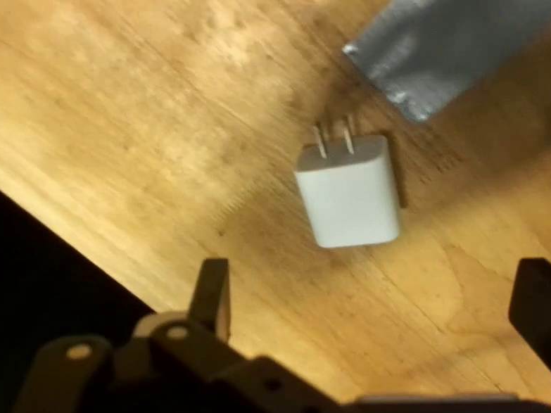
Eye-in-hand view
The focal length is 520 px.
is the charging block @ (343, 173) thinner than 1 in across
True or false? False.
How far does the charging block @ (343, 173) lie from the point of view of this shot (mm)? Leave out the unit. 226
